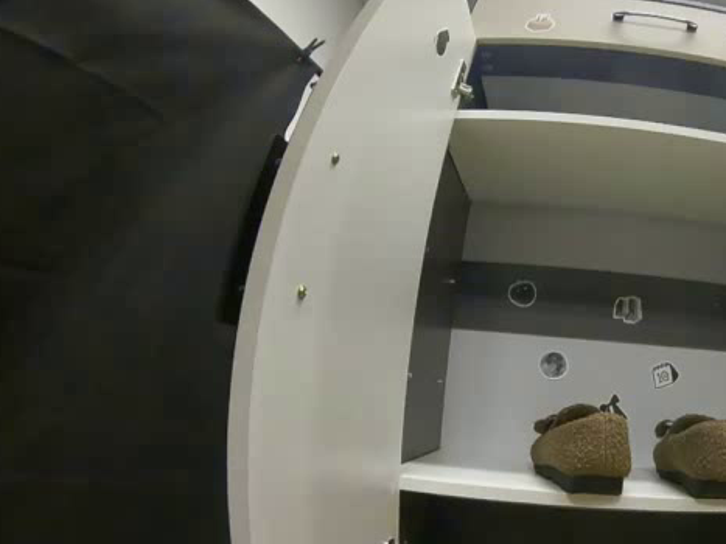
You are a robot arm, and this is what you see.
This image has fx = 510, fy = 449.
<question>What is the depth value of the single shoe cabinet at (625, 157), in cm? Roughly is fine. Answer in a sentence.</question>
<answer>The range from the camera to the single shoe cabinet at (625, 157) is 54 centimeters.</answer>
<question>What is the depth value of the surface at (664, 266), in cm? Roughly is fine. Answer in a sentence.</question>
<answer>The range from the camera to the surface at (664, 266) is 64 centimeters.</answer>
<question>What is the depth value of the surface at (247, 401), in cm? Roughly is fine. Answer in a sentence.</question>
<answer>The range from the camera to the surface at (247, 401) is 24 centimeters.</answer>
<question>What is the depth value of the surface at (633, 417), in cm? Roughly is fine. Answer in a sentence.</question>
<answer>The range from the camera to the surface at (633, 417) is 61 centimeters.</answer>
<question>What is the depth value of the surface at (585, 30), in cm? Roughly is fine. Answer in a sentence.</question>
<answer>The range from the camera to the surface at (585, 30) is 55 centimeters.</answer>
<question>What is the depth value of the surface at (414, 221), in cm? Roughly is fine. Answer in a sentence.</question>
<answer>The range from the camera to the surface at (414, 221) is 48 centimeters.</answer>
